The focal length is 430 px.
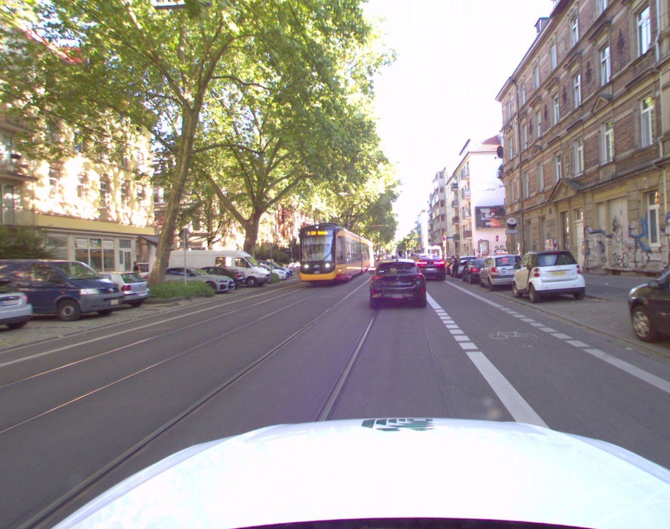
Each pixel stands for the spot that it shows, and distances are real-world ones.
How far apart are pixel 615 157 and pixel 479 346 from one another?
16530 mm

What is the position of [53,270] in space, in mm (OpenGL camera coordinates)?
(-8633, -161, -14949)

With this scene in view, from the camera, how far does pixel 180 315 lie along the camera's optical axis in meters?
14.6

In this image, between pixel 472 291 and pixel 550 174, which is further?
pixel 550 174

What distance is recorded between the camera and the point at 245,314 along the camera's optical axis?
42.1 feet

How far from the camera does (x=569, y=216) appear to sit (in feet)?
77.8

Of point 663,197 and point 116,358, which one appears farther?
point 663,197

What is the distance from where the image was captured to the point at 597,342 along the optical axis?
676 cm

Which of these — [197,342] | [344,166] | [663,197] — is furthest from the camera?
[344,166]

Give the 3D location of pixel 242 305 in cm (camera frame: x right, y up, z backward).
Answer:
(-313, -141, -1598)

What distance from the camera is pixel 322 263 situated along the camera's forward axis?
24.2 m

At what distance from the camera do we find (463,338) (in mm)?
7775

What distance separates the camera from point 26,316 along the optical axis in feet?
43.8

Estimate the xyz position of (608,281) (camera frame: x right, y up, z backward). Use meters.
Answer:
(10.50, -0.67, -15.40)

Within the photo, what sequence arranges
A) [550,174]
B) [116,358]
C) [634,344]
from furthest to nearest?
[550,174], [116,358], [634,344]

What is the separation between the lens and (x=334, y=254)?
24.9 m

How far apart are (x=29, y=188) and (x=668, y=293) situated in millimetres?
32838

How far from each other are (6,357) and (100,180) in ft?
95.9

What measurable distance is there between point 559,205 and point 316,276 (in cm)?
1545

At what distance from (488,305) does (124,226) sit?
33.1m

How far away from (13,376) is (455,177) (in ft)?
222

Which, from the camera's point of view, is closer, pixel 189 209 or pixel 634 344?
pixel 634 344

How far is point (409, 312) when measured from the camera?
11.6 metres
